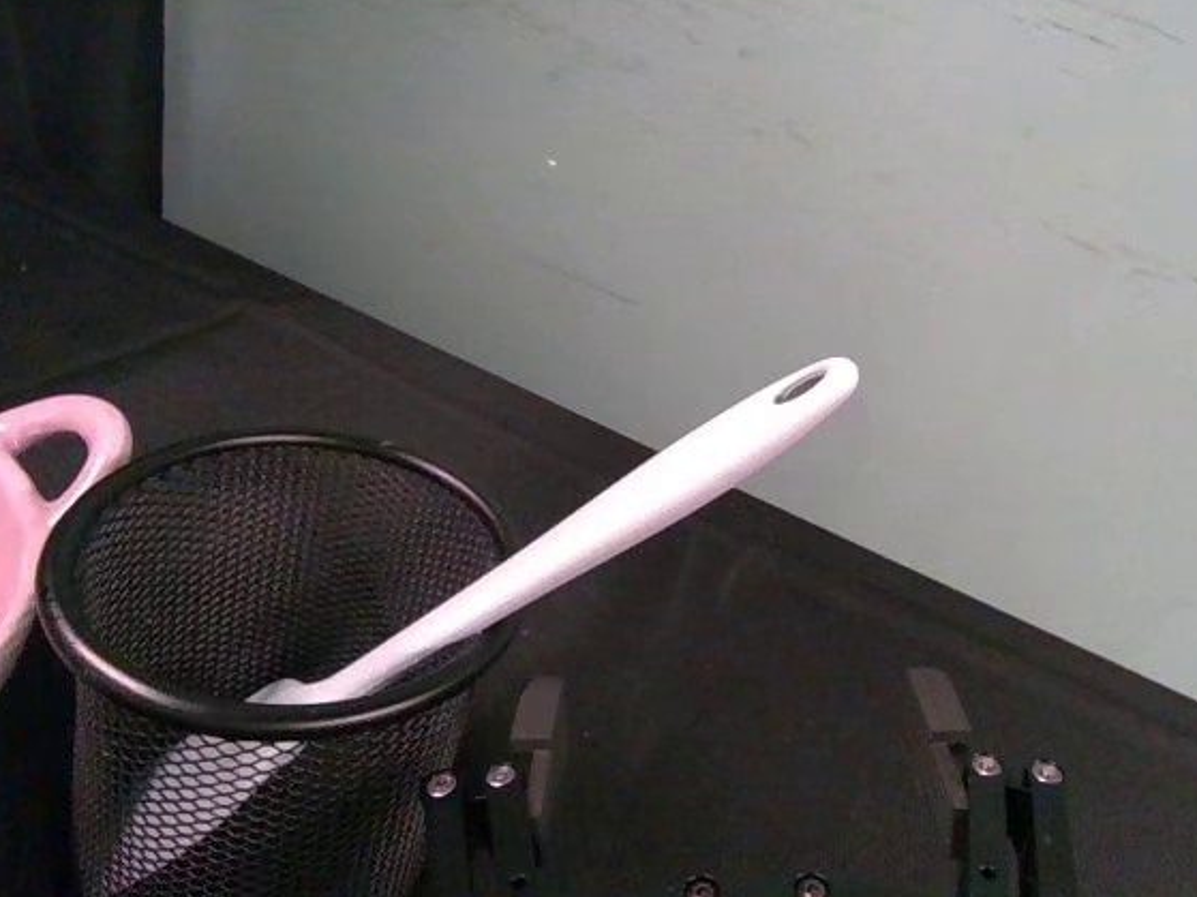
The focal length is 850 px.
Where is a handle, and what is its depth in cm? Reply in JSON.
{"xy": [714, 457], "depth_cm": 14.8}
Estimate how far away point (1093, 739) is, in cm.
35.7
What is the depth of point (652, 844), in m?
0.27
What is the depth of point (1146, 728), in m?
0.37
